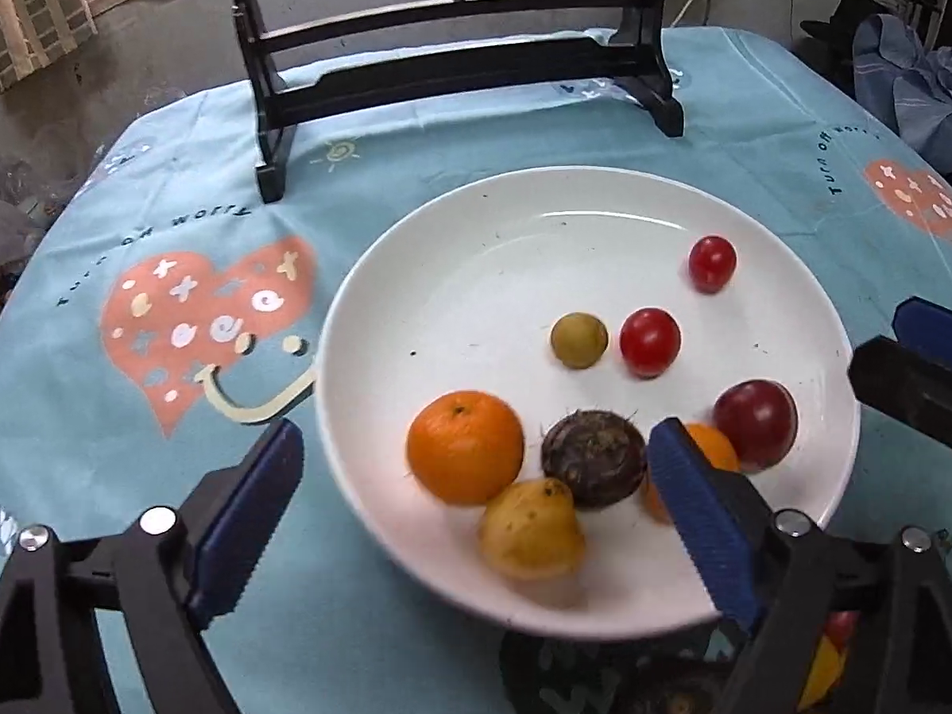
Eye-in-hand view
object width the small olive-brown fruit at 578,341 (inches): 1.1
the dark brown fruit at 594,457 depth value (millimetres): 175
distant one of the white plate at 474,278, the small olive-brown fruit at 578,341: white plate
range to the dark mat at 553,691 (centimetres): 13.0
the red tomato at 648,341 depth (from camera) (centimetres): 20.9
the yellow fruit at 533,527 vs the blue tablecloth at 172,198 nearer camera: yellow fruit
